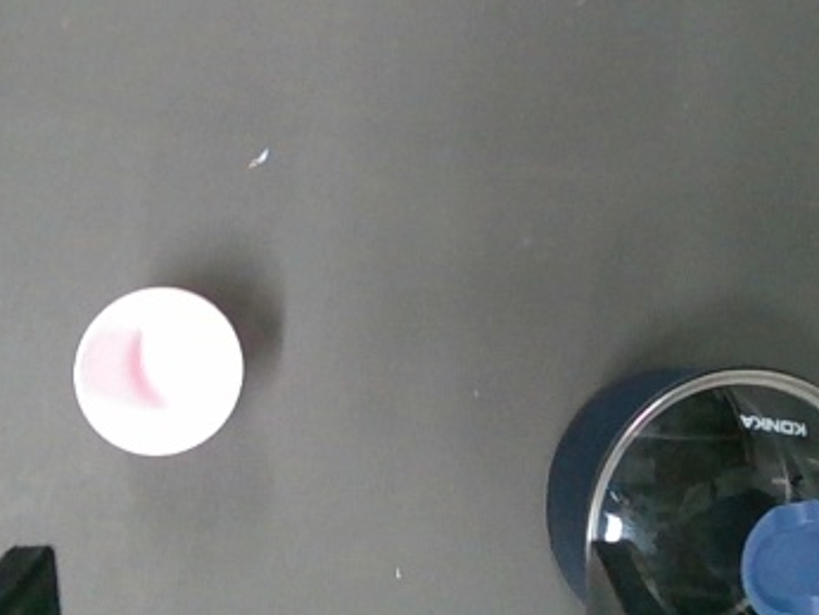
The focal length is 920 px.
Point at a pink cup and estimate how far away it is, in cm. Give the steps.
Position in the image: (157, 371)
Endpoints: (74, 372), (243, 372)
Size in the image = 243 - 74 = 169 px
True size ~ 7.7 cm
Depth = focal length * true size / size in the image = 920 * 7.7 / 169 = 41.9 cm
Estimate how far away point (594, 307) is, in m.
0.541
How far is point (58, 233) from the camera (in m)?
0.502
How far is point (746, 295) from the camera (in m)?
0.554
